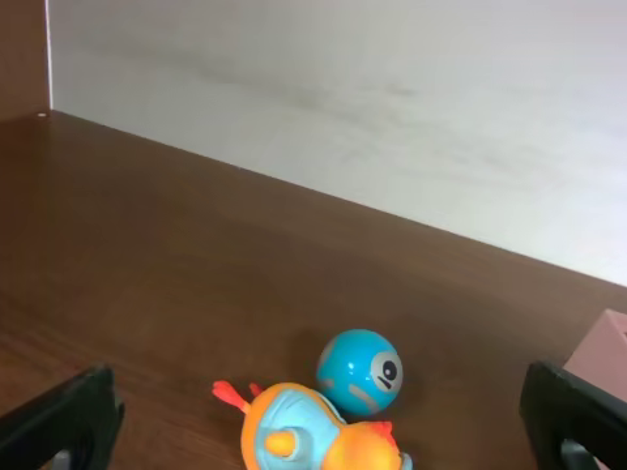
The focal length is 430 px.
Say which is more distant from the camera: the pale wall at (430, 106) or the blue ball at (361, 372). The farther one is the pale wall.
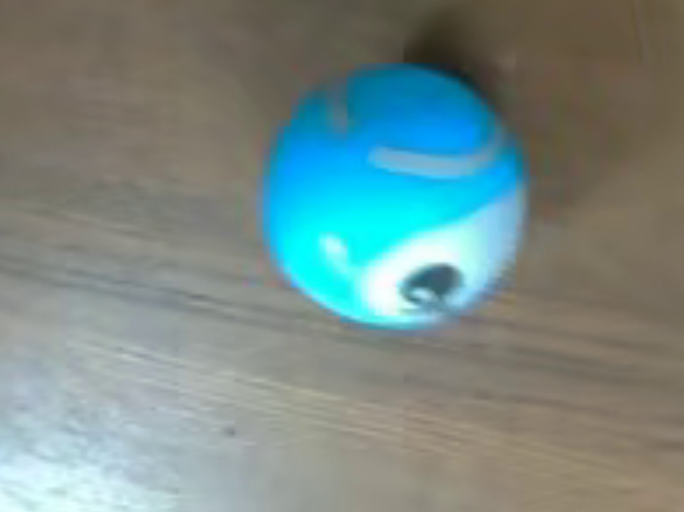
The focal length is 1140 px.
Say which is more distant from the camera: the spot at pixel (345, 422) or the small blue ball at (401, 198). The farther one is the spot at pixel (345, 422).
